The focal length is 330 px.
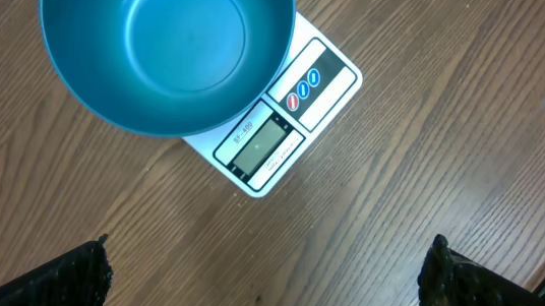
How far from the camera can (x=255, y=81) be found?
24.6 cm

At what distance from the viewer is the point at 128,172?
0.32 m

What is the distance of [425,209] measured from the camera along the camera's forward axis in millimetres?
320

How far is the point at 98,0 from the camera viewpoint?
246mm

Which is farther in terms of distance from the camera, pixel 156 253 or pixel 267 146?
pixel 156 253

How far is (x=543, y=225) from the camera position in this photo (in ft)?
1.05

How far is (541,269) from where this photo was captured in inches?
12.74

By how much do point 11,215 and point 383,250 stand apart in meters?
0.36

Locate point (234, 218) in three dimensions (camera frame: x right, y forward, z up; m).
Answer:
(-0.037, 0.319, -0.062)

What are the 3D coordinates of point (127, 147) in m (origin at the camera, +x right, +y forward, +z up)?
(-0.139, 0.316, 0.005)

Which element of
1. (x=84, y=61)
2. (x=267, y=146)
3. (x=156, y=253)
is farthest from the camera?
(x=156, y=253)

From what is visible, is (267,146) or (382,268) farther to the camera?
(382,268)

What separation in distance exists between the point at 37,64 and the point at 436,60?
0.38 m

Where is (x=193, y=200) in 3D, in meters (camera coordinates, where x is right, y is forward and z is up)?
(-0.076, 0.318, -0.046)

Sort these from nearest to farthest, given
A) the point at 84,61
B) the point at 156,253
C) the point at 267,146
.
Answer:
the point at 84,61 < the point at 267,146 < the point at 156,253

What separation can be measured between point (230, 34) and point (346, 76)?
0.11 metres

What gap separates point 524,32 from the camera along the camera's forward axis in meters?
0.31

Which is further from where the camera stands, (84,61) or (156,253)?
(156,253)

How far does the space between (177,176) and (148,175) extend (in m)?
0.03

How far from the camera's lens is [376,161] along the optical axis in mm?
317

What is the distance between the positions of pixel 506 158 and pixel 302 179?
0.20 metres

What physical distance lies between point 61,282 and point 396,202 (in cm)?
29.6

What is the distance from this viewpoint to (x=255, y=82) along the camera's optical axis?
0.24m
